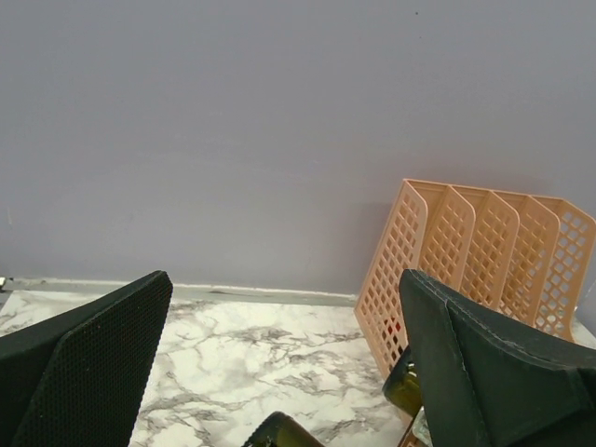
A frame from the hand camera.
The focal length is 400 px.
Relative to the camera, is pixel (185, 257) nearer than pixel (519, 349)?
Answer:
No.
So how far away from us is pixel (169, 428) in this picture? [cm]
Answer:
49 centimetres.
Depth reading at pixel (473, 239)? [cm]
Answer:
68 centimetres.
